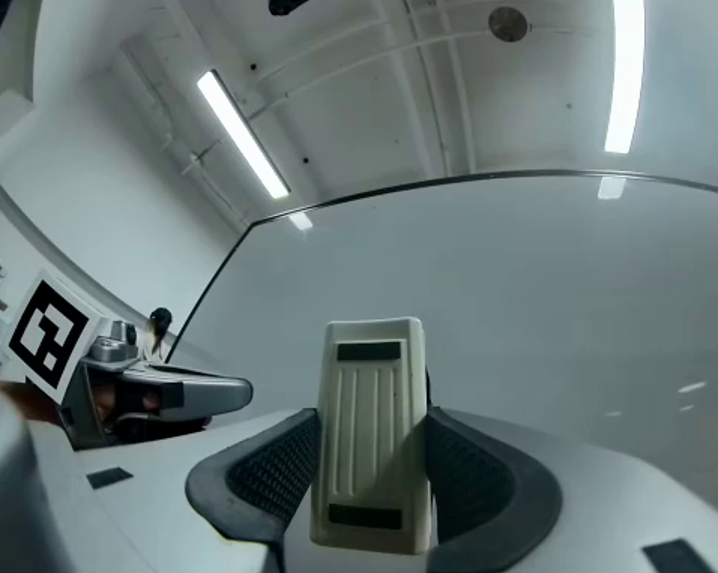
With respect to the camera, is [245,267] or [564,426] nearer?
[564,426]

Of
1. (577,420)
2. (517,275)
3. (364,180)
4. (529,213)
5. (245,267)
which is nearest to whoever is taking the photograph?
(577,420)

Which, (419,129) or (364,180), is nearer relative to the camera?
(419,129)

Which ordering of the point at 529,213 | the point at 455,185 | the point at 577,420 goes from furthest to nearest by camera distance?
the point at 455,185 → the point at 529,213 → the point at 577,420

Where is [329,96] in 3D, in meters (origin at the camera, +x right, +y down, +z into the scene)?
(-0.285, -1.656, 1.663)

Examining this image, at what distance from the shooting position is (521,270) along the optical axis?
0.713 feet

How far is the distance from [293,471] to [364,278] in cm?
25.6

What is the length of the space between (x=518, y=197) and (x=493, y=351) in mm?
254

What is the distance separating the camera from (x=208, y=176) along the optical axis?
7.194ft

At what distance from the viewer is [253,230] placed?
1.998ft

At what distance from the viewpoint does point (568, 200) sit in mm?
243

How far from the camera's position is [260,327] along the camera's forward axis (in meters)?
0.339

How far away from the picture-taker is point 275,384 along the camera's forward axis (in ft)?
0.859

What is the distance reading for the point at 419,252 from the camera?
11.69 inches

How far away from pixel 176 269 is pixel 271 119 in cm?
197.6

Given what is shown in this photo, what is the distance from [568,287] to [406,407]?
0.225 meters

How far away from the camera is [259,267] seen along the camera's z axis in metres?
0.457

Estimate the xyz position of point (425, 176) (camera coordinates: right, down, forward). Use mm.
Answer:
(648, -1106, 2075)

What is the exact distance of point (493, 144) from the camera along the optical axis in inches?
64.54

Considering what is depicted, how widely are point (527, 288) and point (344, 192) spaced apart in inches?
98.22

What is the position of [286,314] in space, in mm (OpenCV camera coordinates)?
(-109, 41, 332)

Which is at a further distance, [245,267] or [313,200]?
[313,200]

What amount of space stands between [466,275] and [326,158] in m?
2.348
